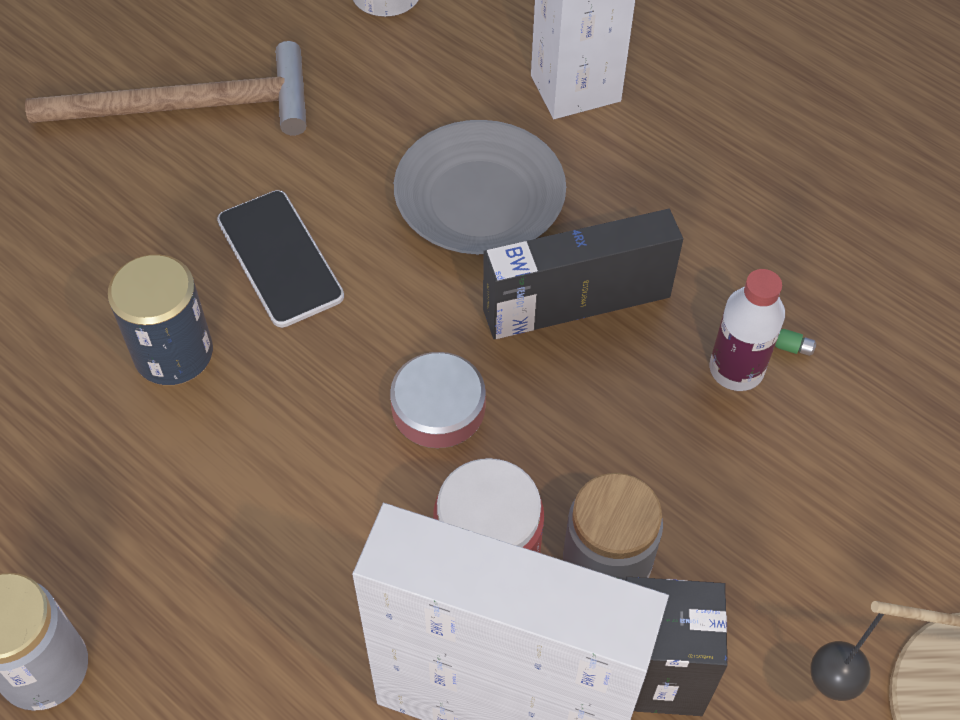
**Question:** Judging by depth only, is the jar at (614, 527) nearer to the viewer than the hammer at (190, 96)?
A: Yes B: No
**Answer:** A

**Question:** What distance separates the box at (580, 273) from the camera?
A: 184 cm B: 120 cm
**Answer:** B

**Question:** Which is nearest the camera out of the spot at (62, 285) and the spot at (318, 682)?
A: the spot at (318, 682) B: the spot at (62, 285)
**Answer:** A

**Question:** How far away does the spot at (549, 179) sit from the point where this was shot?
A: 67 cm B: 267 cm C: 33 cm D: 133 cm
**Answer:** D

**Question:** depth from camera for the spot at (468, 45)
A: 53 cm B: 146 cm C: 88 cm
**Answer:** B

